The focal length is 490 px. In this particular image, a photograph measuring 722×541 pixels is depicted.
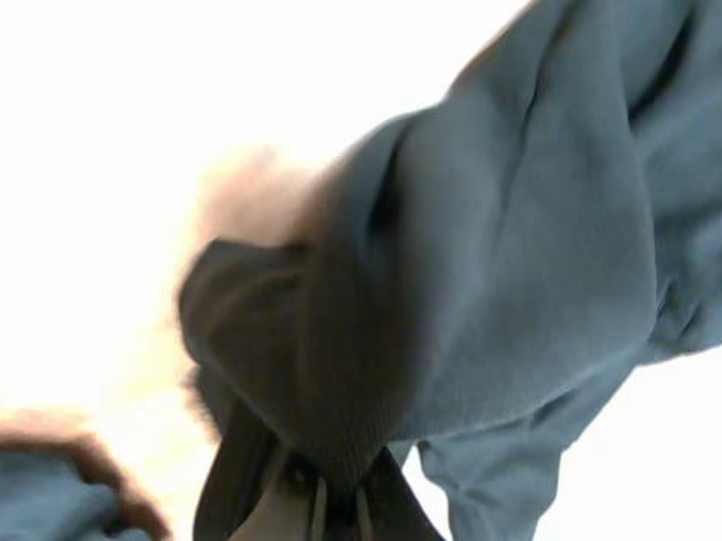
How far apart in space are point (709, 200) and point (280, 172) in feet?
0.86

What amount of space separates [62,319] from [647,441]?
1.347ft

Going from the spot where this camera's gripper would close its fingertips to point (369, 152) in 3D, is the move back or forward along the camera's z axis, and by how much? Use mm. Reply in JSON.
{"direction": "forward", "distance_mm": 179}

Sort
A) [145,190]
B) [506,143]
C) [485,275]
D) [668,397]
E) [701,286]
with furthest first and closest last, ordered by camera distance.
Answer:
1. [668,397]
2. [701,286]
3. [145,190]
4. [506,143]
5. [485,275]

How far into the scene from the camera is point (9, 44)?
27.4 centimetres

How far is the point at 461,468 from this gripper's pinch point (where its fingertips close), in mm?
261

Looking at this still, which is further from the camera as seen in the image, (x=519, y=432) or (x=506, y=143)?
(x=519, y=432)

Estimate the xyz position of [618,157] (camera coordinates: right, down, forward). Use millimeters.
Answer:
(141, -62, 271)

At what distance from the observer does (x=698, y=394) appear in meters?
0.34

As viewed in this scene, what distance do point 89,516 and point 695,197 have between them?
17.30 inches

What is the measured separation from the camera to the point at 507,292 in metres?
0.25

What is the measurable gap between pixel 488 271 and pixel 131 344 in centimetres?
23.2

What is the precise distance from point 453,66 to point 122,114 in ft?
0.65

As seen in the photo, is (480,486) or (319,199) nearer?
(319,199)

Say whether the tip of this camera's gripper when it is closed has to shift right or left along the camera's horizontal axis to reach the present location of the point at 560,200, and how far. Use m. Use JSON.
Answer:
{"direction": "right", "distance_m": 0.111}

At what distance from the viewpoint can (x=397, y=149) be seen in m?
0.27

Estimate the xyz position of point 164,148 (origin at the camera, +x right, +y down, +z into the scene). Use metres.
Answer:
(-0.119, -0.074, 0.291)

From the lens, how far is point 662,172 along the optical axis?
299 mm

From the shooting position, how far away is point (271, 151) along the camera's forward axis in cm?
29.4

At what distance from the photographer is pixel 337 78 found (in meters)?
0.29

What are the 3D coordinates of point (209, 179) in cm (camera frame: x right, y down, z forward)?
(-9.3, -5.6, 29.6)

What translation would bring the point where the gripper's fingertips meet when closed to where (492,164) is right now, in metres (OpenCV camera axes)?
(0.076, -0.092, 0.173)

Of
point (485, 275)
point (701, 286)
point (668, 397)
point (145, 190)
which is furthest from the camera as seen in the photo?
point (668, 397)

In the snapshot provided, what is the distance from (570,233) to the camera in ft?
0.86

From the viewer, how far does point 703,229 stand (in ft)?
1.00

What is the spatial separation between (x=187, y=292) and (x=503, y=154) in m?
0.20

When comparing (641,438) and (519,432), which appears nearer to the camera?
(519,432)
